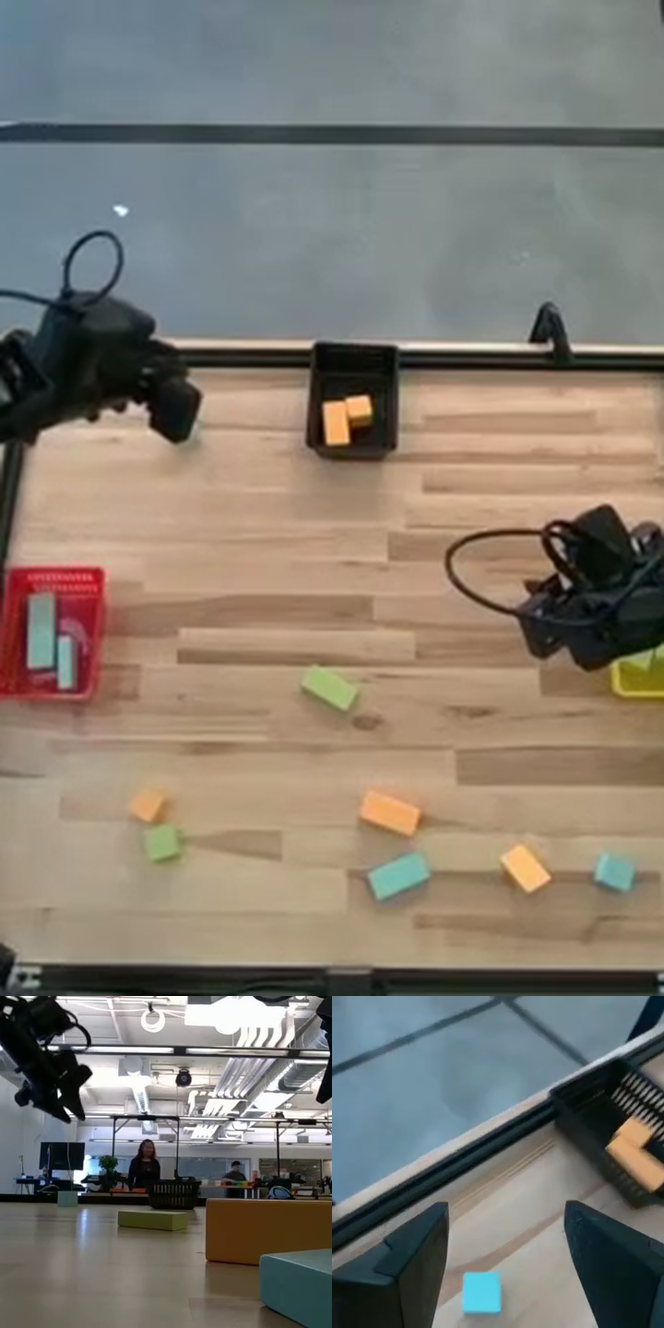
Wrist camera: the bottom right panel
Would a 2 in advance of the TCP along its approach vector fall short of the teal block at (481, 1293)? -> Yep
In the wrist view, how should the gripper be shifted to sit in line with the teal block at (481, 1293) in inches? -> 0.5 in left, 4.8 in down
